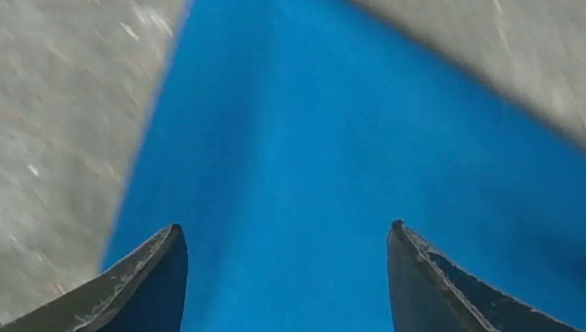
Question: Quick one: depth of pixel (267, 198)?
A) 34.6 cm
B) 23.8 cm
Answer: B

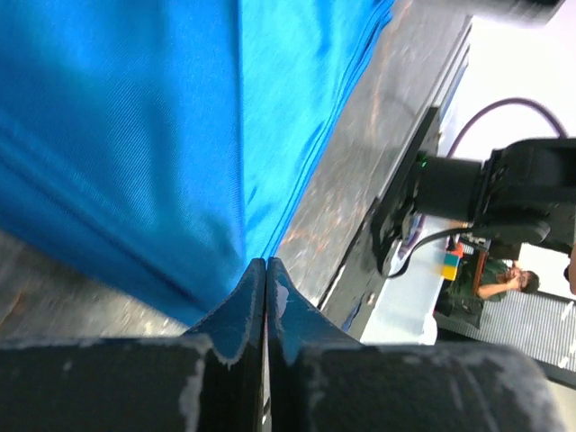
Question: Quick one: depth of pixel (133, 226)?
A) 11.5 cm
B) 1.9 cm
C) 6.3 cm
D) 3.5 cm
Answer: A

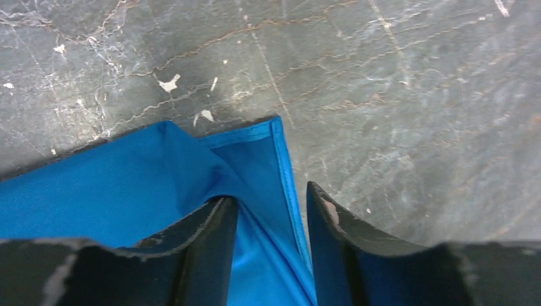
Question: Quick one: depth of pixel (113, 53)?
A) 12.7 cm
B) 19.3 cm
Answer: A

